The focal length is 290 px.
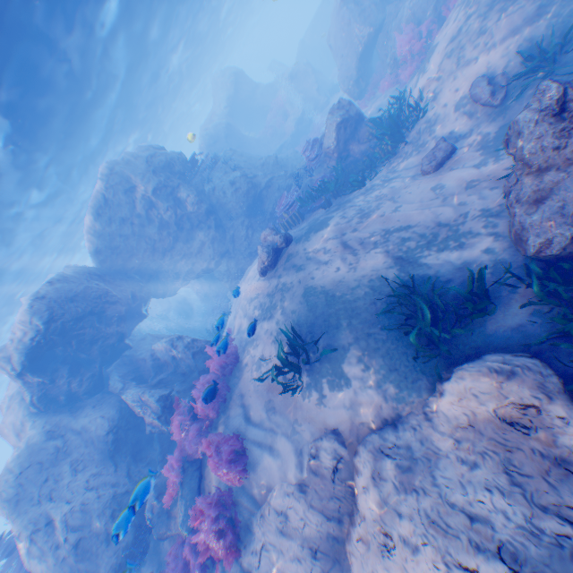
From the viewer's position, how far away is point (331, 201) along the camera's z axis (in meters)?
13.0

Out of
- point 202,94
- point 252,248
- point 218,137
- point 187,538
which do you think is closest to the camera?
point 187,538

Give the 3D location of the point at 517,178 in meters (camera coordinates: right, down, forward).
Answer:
(4.07, -1.90, 5.06)

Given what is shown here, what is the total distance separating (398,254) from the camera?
7.32 meters

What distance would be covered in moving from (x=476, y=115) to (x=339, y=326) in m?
7.61

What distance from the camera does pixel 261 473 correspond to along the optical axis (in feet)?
21.9

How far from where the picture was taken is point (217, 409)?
8438 millimetres

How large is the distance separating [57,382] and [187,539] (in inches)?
304

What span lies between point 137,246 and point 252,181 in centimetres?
712

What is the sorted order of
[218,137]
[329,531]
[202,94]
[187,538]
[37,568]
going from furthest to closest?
[202,94]
[218,137]
[37,568]
[187,538]
[329,531]

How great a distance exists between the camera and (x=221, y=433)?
754 centimetres

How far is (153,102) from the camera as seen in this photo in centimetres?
2505

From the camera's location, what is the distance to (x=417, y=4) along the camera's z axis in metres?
13.7

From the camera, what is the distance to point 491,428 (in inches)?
166

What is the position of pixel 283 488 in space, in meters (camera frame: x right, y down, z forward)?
(-0.07, 4.48, 6.36)

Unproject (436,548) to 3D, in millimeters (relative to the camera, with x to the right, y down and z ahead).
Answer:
(2035, 3554, 3889)

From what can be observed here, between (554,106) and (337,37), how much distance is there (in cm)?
2001

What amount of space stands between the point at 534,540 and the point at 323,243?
7.48 meters

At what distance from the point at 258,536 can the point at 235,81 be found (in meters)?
34.9

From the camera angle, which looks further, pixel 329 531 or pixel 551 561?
pixel 329 531

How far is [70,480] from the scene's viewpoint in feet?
29.8

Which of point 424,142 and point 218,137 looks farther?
point 218,137

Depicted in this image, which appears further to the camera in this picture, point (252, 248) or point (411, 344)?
point (252, 248)
